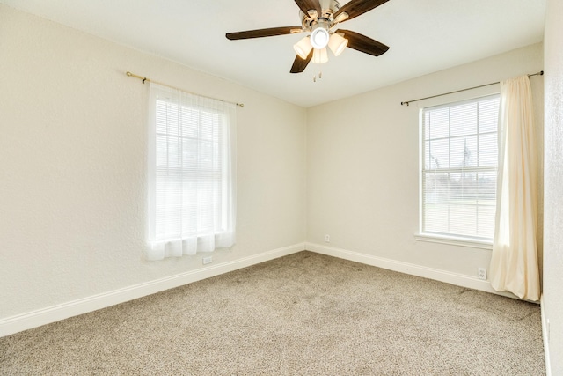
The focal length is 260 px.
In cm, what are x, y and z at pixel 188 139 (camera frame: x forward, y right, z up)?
(305, -110, 57)

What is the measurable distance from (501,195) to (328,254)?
2.45m

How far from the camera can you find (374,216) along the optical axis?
3.77 meters

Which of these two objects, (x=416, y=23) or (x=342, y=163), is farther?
(x=342, y=163)

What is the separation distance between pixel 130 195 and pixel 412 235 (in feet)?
11.2

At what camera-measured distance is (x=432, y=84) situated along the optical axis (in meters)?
3.24

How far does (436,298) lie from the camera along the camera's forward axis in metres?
2.68

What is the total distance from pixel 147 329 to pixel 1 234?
137 cm

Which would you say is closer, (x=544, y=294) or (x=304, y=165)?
(x=544, y=294)

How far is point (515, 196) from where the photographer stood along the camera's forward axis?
8.28 feet

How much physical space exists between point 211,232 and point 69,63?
219 centimetres

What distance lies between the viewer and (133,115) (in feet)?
8.84

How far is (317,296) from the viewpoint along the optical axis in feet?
9.00

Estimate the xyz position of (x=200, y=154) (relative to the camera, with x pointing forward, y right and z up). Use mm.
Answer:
(3150, -999, 410)

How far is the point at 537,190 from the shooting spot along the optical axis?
97.3 inches

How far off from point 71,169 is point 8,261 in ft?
2.80

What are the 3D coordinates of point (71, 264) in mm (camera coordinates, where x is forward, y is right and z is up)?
(2330, -1905, -695)

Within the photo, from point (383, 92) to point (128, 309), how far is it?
4033mm

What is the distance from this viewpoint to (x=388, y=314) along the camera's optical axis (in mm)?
2350

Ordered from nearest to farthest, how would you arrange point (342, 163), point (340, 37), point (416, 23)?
1. point (340, 37)
2. point (416, 23)
3. point (342, 163)

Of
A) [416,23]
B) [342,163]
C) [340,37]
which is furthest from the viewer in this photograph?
[342,163]

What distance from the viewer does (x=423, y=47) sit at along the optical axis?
2627mm

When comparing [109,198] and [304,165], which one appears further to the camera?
[304,165]
